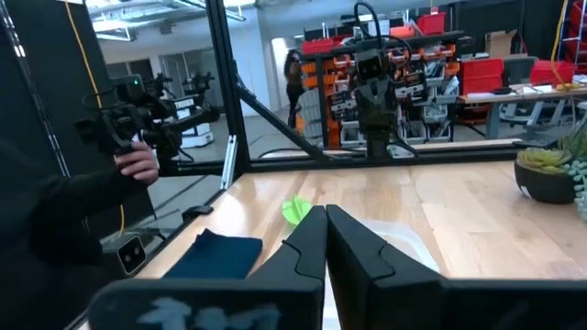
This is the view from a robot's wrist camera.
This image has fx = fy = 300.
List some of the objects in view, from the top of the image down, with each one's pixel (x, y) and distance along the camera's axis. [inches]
red plastic bin: [431, 24]; 79.3 in
cardboard box: [498, 44]; 131.7 in
red plastic bin: [318, 46]; 98.4 in
red plastic bin: [487, 67]; 81.9 in
red plastic bin: [542, 73]; 82.9 in
red plastic bin: [482, 84]; 83.1 in
clear plastic tray: [450, 98]; 79.6 in
clear plastic tray: [417, 126]; 89.9 in
clear plastic tray: [444, 137]; 87.5 in
potted succulent plant: [559, 175]; 17.1 in
dark blue cloth: [211, 255]; 16.7 in

